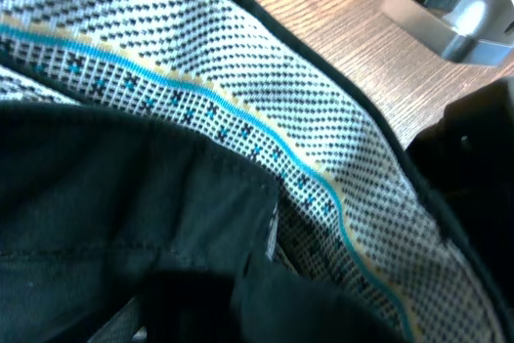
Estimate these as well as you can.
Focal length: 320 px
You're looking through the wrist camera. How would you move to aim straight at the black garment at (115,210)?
6.4 centimetres left; 0.3 centimetres up
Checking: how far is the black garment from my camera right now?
13.0 centimetres
